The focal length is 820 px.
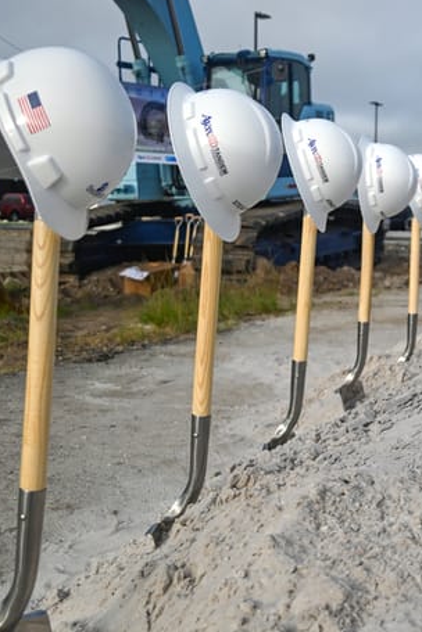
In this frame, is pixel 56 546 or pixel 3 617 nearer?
pixel 3 617

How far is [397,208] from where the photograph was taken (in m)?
5.13

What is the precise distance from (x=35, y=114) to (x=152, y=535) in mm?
1657

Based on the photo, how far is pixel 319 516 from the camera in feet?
7.91

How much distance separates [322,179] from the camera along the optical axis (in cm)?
406

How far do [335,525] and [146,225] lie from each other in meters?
11.4

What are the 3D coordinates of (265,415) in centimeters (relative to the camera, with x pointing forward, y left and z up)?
(565, -38, -68)

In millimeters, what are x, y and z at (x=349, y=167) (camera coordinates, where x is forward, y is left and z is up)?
(4092, -692, 747)

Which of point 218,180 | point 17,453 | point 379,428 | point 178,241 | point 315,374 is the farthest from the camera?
point 178,241

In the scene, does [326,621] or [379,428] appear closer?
[326,621]

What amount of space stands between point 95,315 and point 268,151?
7434 mm

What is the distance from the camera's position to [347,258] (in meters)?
15.3

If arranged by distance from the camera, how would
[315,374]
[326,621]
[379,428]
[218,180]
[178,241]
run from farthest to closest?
[178,241], [315,374], [379,428], [218,180], [326,621]

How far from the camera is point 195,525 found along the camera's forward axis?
108 inches

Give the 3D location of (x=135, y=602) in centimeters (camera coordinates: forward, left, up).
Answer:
(223, 20, -78)

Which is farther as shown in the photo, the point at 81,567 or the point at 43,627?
the point at 81,567

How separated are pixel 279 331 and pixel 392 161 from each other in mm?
4281

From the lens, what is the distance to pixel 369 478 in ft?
8.87

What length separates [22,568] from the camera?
219cm

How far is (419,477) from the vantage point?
9.00ft

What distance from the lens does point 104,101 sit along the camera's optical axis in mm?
2028

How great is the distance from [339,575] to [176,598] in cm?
44

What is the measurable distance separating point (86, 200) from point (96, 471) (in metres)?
2.55
